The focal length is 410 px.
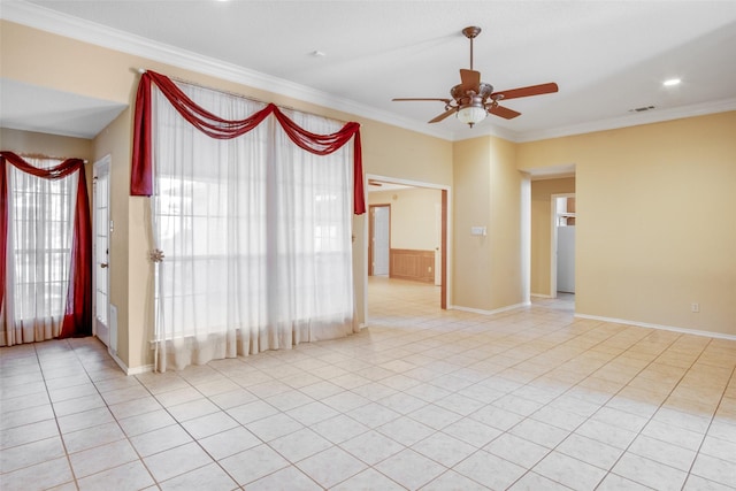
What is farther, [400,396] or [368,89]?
[368,89]

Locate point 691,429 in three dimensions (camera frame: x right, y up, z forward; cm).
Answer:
(221, -125, 283)

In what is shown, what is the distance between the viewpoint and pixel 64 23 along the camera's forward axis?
11.1ft

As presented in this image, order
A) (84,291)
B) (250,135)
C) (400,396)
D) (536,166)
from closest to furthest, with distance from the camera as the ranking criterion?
1. (400,396)
2. (250,135)
3. (84,291)
4. (536,166)

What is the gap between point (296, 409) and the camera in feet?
10.2

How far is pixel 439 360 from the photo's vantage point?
4324 millimetres

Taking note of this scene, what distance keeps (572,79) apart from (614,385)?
3266 millimetres

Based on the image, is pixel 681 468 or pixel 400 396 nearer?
pixel 681 468

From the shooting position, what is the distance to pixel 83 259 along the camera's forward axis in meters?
5.21

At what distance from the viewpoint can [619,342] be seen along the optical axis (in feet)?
16.8

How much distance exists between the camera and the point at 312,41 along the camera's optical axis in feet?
12.5

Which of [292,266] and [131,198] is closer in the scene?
[131,198]

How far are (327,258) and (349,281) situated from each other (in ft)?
1.47

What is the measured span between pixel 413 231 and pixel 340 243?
20.3ft

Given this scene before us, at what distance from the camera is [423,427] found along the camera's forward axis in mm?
2850

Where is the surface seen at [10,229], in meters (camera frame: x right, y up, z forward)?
(-4.09, 0.18, 4.75)

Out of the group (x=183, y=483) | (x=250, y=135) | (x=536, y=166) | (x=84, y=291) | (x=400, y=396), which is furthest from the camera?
(x=536, y=166)

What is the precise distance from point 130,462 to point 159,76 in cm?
320

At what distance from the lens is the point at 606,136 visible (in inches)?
246

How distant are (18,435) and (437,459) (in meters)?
2.71

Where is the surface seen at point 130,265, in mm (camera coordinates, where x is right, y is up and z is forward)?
(-2170, -179, 3787)

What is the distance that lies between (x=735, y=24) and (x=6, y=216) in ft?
24.2

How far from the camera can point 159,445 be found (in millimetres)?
2584
